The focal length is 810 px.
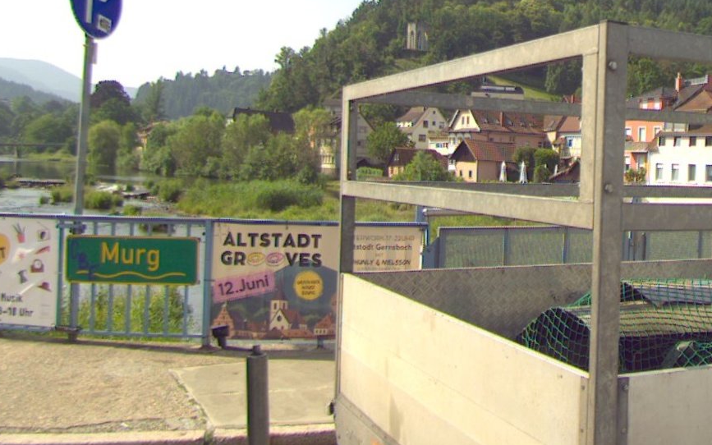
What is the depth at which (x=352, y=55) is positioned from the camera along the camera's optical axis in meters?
3.06

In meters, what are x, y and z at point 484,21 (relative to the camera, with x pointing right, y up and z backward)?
(0.33, 0.50, -2.04)

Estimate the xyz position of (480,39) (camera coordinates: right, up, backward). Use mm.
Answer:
(331, 471, -2119)

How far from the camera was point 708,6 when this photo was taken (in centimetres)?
177

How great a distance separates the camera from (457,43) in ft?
7.28

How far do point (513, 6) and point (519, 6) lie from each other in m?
0.02

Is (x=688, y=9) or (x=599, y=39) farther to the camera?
(x=688, y=9)

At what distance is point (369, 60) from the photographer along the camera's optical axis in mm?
2908

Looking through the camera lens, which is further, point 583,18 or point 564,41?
point 564,41

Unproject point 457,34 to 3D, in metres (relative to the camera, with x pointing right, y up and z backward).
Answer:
(0.28, 0.51, -2.24)

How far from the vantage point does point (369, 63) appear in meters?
2.92

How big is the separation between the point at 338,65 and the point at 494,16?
1.30 metres

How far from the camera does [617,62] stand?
5.32ft

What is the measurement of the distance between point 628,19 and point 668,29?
0.17 metres

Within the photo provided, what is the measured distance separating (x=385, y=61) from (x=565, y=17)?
4.06 ft

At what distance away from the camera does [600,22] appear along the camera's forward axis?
1.53 metres

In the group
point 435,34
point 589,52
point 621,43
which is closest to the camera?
point 589,52

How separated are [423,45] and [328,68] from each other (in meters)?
0.91

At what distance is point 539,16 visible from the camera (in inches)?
73.4

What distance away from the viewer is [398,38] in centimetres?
262

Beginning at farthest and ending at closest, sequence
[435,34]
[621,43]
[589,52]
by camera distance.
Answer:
[435,34] → [621,43] → [589,52]

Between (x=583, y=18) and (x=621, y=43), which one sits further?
(x=621, y=43)

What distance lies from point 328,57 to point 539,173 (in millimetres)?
1705
